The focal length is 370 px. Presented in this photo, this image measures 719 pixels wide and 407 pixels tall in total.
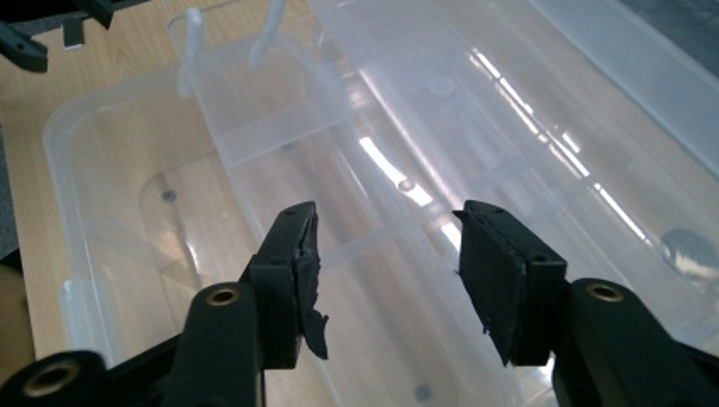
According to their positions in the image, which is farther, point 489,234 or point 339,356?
point 339,356

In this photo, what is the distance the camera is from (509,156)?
1.190ft

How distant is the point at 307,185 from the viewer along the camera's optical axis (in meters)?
0.34

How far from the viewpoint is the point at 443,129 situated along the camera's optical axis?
0.38 metres

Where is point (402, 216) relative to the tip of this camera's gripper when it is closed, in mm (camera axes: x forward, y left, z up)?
(221, -31, -5)

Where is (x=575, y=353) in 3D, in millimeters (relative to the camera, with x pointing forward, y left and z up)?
(66, -39, -27)

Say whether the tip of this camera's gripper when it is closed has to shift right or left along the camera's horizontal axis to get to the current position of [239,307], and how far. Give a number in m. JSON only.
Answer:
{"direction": "left", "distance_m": 0.030}

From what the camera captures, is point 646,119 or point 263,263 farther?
point 646,119

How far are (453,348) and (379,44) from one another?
0.33 meters

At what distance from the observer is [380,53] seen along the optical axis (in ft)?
1.38

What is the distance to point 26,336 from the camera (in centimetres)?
28.9

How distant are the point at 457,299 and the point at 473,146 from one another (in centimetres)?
15.4

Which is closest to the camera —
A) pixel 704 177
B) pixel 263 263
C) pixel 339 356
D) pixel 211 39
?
pixel 263 263

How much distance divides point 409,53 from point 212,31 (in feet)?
0.77

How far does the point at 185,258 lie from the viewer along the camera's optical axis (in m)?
0.31

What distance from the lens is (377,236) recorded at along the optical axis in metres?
0.32

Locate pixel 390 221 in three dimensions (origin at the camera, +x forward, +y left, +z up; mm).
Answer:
(331, -28, -16)

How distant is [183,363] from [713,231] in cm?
44.4

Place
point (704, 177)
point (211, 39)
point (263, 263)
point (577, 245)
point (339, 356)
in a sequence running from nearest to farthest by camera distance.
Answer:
point (263, 263) → point (339, 356) → point (577, 245) → point (704, 177) → point (211, 39)

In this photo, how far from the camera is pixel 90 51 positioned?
1.372ft

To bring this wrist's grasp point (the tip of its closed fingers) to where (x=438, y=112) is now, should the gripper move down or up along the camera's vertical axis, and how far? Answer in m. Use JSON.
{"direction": "up", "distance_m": 0.101}

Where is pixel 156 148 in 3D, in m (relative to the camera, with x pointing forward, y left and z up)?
(0.363, 0.200, 0.054)

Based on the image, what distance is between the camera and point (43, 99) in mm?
389

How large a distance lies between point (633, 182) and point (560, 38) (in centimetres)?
19.7

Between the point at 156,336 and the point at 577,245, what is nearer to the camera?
the point at 156,336

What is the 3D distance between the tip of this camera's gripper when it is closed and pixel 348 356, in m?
0.20

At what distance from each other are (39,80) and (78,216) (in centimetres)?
27.5
